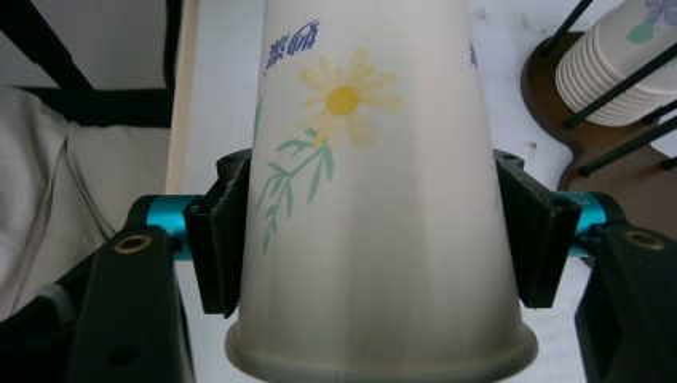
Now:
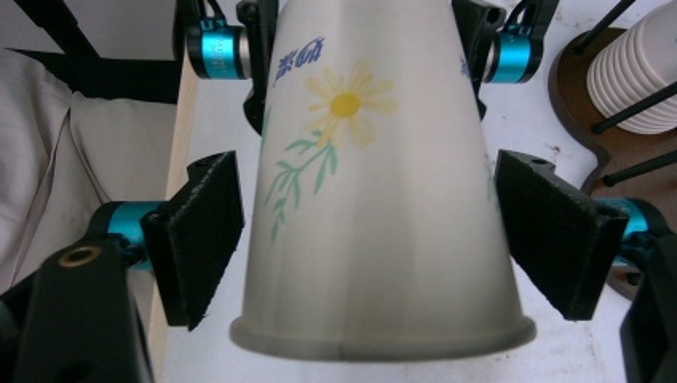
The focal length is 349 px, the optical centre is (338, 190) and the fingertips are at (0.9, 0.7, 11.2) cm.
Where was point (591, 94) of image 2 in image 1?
[560, 93]
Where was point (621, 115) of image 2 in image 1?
[588, 110]
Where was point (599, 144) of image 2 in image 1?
[572, 138]
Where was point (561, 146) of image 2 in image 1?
[537, 142]
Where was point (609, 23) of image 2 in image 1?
[569, 26]
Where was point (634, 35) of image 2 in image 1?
[592, 36]
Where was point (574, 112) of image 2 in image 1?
[546, 110]
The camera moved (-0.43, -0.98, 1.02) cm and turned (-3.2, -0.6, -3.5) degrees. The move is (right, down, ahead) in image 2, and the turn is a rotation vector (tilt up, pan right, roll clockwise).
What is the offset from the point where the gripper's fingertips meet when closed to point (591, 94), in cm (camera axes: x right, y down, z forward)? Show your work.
Match in image 1: (560, 93)
Lens distortion: small
Corrected for the turn = (560, 93) rotated by (3.2, 0.6, 3.5) degrees = (575, 85)
Shift in x = 575 - 591 = -16 px
Pixels from centre = 575 - 338 = 237 px
Depth = (focal length · move right - pixels from centre · move ahead) / shift = (349 · (-0.43) - 237 · 1.02) / (-16) = (-150.07 - 241.74) / (-16) = -391.81 / (-16) = 24.5 cm
Right of the camera ≈ 18.0 cm
Down from the camera ≈ -6.8 cm
From the fingertips = (right, down, depth) - fingertips = (18.0, -6.8, 24.5) - (0.9, 0.7, 11.2) = (17.1, -7.5, 13.3) cm
Between the fingers? no
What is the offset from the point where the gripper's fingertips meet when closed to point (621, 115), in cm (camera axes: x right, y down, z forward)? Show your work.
Match in image 1: (588, 110)
Lens distortion: small
Corrected for the turn = (588, 110) rotated by (3.2, 0.6, 3.5) degrees = (602, 104)
Shift in x = 602 - 621 = -19 px
Pixels from centre = 602 - 338 = 264 px
Depth = (focal length · move right - pixels from centre · move ahead) / shift = (349 · (-0.43) - 264 · 1.02) / (-19) = (-150.07 - 269.28) / (-19) = -419.35 / (-19) = 22.1 cm
Right of the camera ≈ 18.2 cm
Down from the camera ≈ -4.8 cm
From the fingertips = (right, down, depth) - fingertips = (18.2, -4.8, 22.1) - (0.9, 0.7, 11.2) = (17.3, -5.5, 10.9) cm
Between the fingers? no
